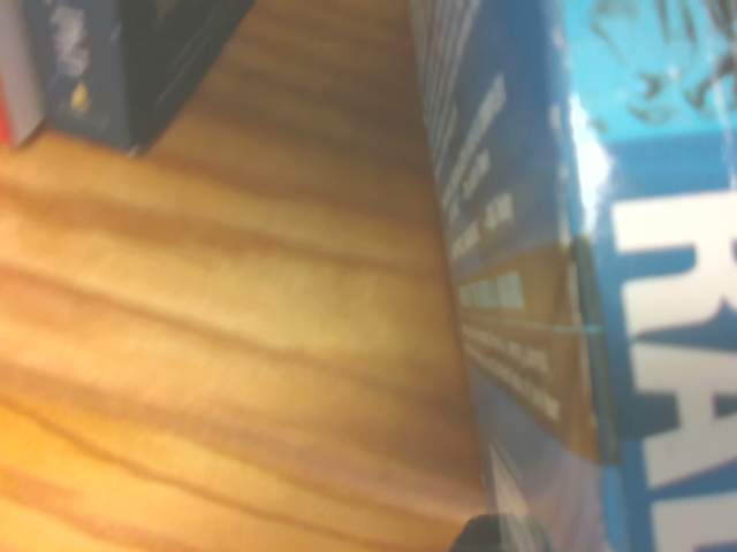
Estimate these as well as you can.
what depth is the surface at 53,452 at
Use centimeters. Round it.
The surface at 53,452 sits about 44 cm away.
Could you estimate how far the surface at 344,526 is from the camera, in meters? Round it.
I'd say 0.46 m.
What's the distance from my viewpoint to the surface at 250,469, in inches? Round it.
The depth is 18 in.
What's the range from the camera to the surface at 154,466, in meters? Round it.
The surface at 154,466 sits about 0.45 m away.
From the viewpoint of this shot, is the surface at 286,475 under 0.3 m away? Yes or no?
no
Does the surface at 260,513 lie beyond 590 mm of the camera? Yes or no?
no
